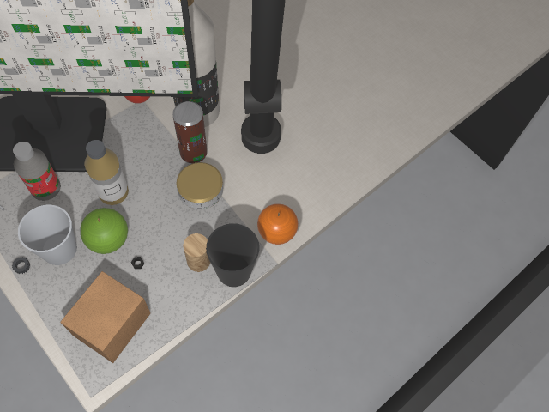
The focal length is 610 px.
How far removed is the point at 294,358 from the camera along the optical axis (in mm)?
1776

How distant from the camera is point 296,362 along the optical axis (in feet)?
5.808

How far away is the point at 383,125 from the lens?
4.057 ft

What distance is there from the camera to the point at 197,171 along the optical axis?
1.129 meters

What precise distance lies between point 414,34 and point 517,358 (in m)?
1.027

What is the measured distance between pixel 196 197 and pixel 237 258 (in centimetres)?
13.3

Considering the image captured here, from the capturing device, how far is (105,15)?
35.77 inches

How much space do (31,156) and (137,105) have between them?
273mm

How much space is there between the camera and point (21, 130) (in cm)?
118.4

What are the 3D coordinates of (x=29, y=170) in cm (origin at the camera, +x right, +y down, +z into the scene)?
(-41.7, -6.1, 104.0)

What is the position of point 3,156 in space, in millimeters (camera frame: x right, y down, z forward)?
(-512, -93, 1155)

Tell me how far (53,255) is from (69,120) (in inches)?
12.30

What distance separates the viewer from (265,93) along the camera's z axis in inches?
40.87

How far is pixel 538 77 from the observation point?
67.42 inches

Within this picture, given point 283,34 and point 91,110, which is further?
point 283,34

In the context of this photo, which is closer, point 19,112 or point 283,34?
point 19,112
